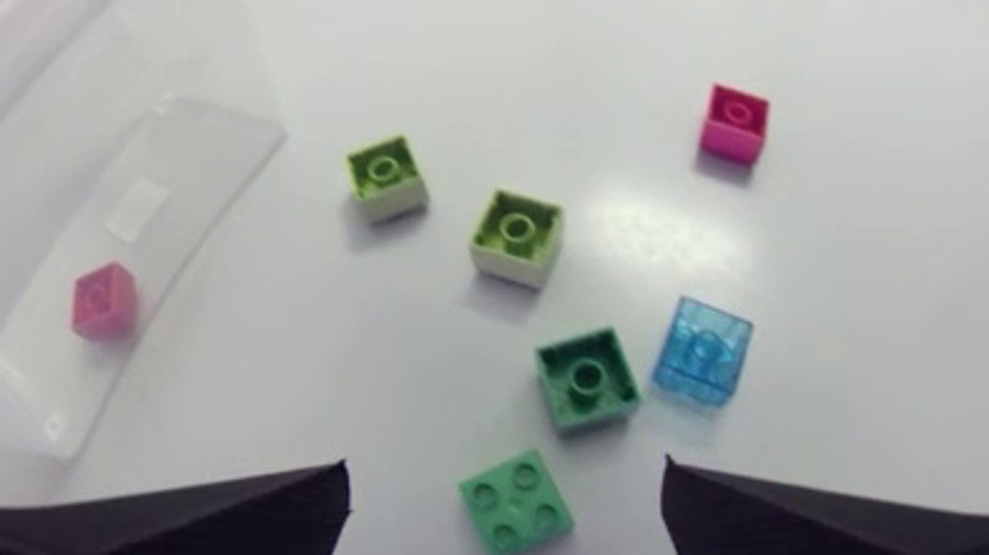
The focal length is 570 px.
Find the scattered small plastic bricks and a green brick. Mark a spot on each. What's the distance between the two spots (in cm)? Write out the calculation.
Scattered small plastic bricks: pixel (581, 382), depth ≈ 21.7 cm
Green brick: pixel (515, 503), depth ≈ 19.3 cm
Gap in the image plane ≈ 4.8 cm
Depth gap = 21.7 − 19.3 = 2.4 cm
Straight-line distance = √(gap in the image plane² + depth gap²) = √(4.8² + 2.4²) = 5.4 cm
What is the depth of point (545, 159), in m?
0.275
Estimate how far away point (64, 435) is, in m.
0.227
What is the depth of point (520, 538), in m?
0.188
